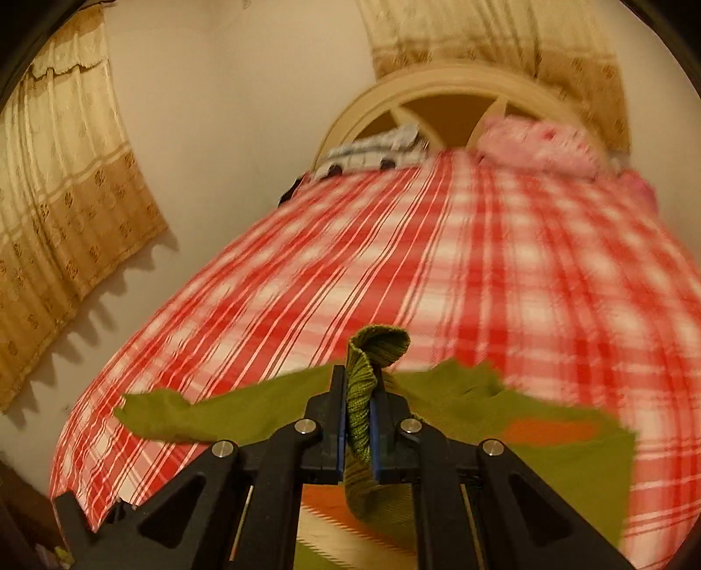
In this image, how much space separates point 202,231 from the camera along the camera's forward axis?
151.6 centimetres

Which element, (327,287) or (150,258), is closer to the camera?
(327,287)

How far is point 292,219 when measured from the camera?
0.904 m

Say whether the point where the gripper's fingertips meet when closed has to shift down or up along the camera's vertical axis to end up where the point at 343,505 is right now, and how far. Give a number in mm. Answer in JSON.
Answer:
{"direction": "down", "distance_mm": 154}

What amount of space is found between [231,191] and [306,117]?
0.747m

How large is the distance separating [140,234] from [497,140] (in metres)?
1.832

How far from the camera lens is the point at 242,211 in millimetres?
1800

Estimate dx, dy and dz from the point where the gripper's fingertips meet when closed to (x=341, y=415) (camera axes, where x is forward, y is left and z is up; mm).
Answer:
(-51, 4, 1)

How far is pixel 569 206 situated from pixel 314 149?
1584 mm

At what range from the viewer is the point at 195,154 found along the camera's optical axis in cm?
133.8

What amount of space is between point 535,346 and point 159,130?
1.936 meters

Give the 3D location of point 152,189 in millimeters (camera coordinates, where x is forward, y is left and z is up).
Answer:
(1134, 1159, 651)

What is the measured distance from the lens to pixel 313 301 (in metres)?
0.471

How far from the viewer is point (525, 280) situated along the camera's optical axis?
1.240 feet

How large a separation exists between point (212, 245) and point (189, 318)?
125.5 cm

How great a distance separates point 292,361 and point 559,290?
0.434 metres

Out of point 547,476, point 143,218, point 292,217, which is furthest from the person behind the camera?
point 143,218

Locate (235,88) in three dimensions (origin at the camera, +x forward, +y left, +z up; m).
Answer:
(1.451, 0.910, 1.658)

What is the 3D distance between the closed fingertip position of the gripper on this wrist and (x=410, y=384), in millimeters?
188

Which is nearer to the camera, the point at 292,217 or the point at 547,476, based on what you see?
the point at 547,476

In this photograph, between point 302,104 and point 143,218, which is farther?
point 302,104

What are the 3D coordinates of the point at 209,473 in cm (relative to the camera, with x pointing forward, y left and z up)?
(4.9, 3.6, -4.2)

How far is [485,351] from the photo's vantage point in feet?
0.989

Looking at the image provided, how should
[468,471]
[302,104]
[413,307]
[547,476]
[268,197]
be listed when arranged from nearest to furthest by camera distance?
[468,471] → [547,476] → [413,307] → [302,104] → [268,197]

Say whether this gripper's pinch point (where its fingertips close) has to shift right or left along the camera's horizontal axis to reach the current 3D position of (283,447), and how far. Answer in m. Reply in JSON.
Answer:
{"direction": "left", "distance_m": 0.020}

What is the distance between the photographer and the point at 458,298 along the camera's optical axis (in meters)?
0.393

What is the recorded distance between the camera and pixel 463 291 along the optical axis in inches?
15.82
